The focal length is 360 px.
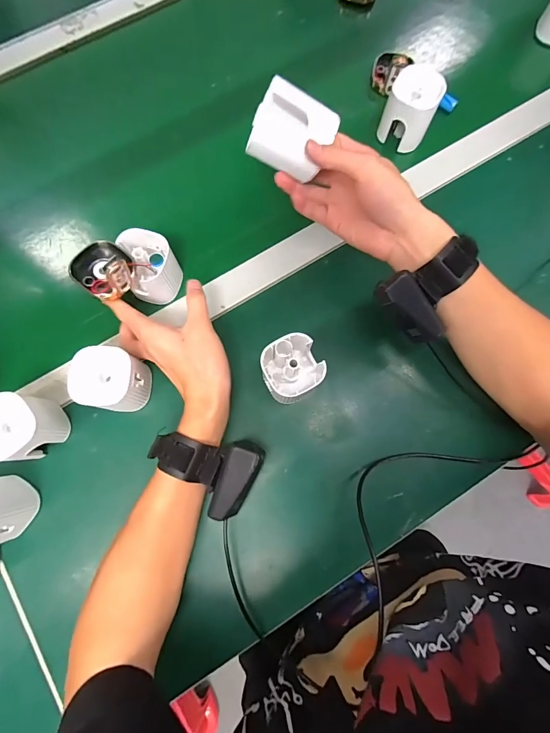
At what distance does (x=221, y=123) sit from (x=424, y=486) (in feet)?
1.616

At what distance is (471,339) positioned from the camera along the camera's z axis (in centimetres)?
33.4

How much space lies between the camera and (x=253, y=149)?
1.029 feet

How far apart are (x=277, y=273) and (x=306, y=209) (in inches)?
3.34

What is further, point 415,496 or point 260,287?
point 260,287

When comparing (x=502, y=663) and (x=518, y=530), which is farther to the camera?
(x=518, y=530)

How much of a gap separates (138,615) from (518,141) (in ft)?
2.170

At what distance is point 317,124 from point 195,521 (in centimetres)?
36.1

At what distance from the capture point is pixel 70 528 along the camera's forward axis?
1.180 ft

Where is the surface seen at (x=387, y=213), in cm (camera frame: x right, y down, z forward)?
(9.5, -12.9, 30.3)

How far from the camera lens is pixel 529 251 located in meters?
0.425

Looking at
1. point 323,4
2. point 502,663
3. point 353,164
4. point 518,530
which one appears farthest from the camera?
point 518,530

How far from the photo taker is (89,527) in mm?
363

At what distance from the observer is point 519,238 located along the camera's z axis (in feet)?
1.411

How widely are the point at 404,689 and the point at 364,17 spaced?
2.555 feet

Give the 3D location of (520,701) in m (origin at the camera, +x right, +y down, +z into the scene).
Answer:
(0.133, 0.182, 0.195)

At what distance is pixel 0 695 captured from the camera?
372 millimetres

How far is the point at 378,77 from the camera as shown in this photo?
18.76 inches

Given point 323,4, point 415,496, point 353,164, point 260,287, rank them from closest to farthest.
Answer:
point 353,164
point 415,496
point 260,287
point 323,4

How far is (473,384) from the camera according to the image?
36.4 cm

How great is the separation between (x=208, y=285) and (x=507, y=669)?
1.304 feet

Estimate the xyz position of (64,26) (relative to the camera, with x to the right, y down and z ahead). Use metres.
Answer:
(-0.292, -0.471, 0.497)

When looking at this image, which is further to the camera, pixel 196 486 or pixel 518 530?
pixel 518 530
